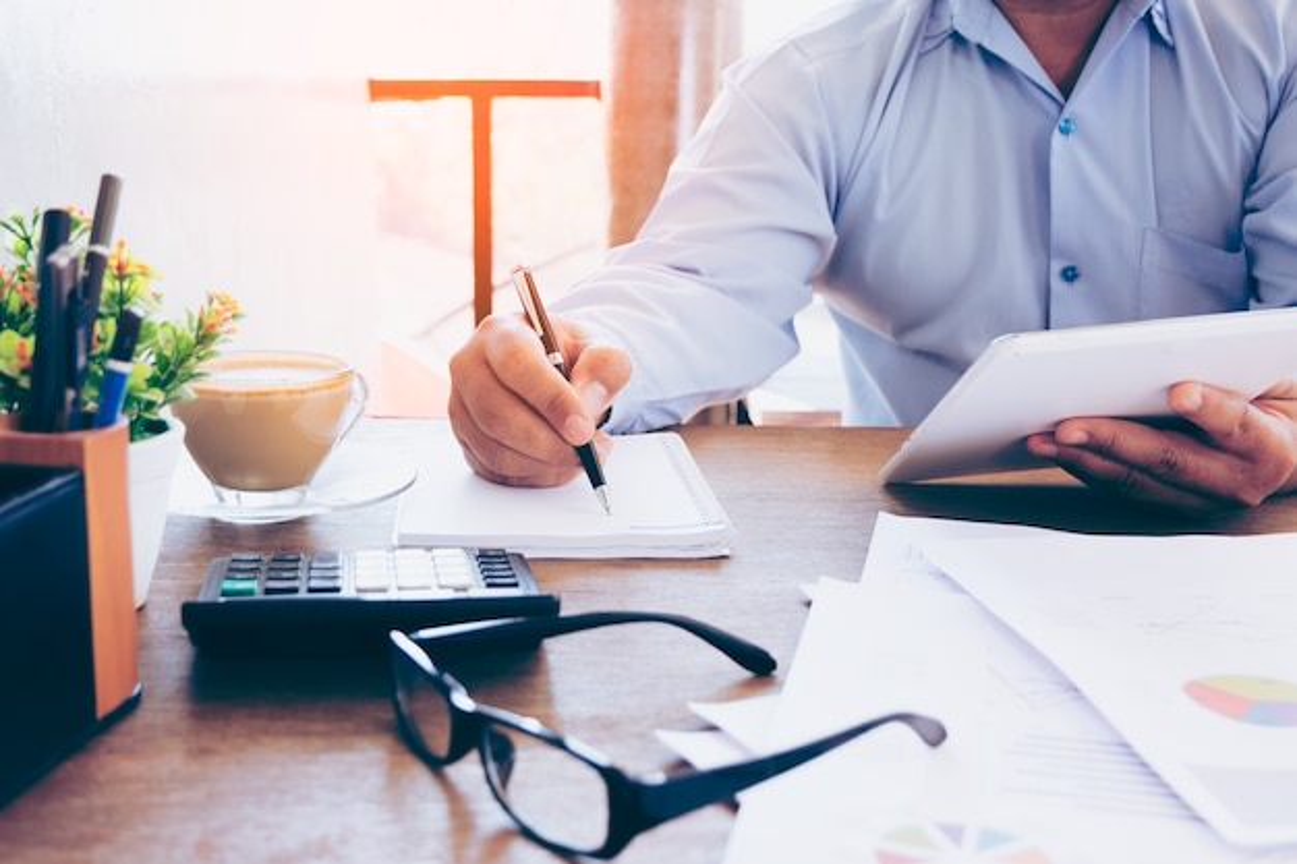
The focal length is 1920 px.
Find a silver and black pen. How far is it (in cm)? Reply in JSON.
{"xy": [562, 367], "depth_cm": 96.9}
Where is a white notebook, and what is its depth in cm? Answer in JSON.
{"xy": [570, 510], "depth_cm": 88.9}
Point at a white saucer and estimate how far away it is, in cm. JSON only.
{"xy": [322, 498], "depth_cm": 90.7}
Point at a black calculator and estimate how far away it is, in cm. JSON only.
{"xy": [355, 597], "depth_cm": 72.1}
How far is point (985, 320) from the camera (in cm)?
129.6
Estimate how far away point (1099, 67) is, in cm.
124.4
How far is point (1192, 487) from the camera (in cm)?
91.1
